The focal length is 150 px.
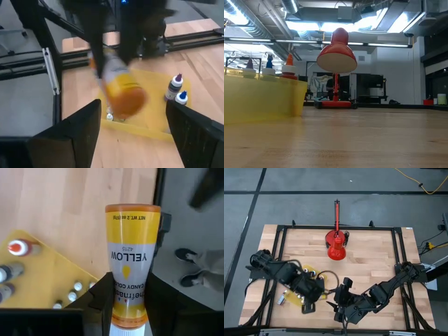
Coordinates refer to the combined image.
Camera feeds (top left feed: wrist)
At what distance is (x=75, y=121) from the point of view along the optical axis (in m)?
0.072

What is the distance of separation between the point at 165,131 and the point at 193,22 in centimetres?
60.8

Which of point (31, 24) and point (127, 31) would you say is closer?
point (127, 31)

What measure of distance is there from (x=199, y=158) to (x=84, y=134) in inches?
2.16

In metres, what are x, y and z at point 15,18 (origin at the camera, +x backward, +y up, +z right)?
(-2.439, 1.022, -1.515)

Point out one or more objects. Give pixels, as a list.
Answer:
- yellow tray (151,126)

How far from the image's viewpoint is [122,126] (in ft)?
1.301

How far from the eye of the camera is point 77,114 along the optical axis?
0.080 meters

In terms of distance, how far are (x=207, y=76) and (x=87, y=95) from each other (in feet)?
1.401

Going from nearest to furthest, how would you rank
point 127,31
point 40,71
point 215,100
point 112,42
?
1. point 127,31
2. point 215,100
3. point 40,71
4. point 112,42

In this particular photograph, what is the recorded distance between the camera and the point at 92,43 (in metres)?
0.141

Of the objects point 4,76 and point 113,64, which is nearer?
point 113,64

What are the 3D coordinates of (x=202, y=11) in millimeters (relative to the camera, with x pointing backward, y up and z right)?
(-2428, 1215, 1522)

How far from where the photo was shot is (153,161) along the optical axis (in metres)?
0.368

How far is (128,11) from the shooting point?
0.483 ft

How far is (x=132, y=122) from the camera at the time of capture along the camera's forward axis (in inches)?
17.01

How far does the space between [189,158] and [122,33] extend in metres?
0.127

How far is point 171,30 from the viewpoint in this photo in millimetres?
700
